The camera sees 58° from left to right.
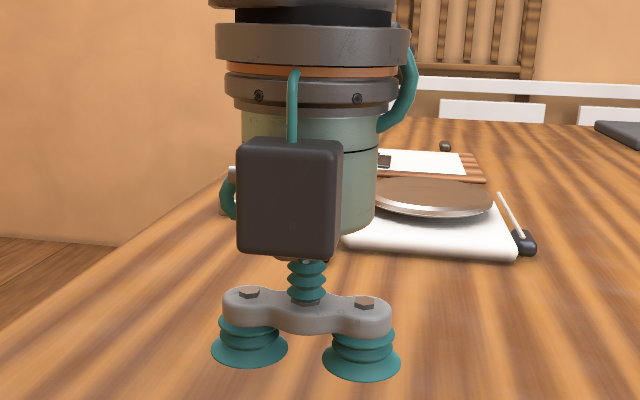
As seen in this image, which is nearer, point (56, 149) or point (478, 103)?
point (478, 103)

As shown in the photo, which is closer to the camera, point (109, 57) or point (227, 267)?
point (227, 267)

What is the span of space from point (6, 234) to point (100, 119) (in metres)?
0.770

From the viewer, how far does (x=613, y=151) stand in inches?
47.88

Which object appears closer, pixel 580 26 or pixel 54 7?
pixel 580 26

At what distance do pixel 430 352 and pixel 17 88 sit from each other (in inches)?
102.65

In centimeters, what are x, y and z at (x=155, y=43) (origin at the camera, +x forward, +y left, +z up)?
(238.4, 67.7, 64.4)

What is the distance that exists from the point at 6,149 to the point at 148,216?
71.4 cm

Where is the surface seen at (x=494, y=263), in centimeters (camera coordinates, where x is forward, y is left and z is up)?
(58.1, -17.5, -6.4)

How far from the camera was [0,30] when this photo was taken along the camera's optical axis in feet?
8.107

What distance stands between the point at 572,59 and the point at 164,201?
176.2 centimetres

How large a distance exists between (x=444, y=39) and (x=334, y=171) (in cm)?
214.2

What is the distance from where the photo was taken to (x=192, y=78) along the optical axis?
2400 millimetres

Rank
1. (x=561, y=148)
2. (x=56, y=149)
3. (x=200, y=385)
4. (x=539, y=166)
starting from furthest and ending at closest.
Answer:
1. (x=56, y=149)
2. (x=561, y=148)
3. (x=539, y=166)
4. (x=200, y=385)

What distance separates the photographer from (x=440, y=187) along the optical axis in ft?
2.278

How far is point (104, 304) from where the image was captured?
0.468 meters

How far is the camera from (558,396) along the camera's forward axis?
0.366 metres

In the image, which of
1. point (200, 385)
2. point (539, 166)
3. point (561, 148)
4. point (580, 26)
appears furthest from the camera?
point (580, 26)

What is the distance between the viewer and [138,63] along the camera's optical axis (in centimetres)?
241.8

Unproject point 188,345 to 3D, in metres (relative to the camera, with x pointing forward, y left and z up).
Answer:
(0.411, 0.093, -0.103)

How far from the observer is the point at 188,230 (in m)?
0.648

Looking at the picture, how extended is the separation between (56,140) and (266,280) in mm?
2355

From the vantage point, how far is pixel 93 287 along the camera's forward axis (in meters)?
0.498
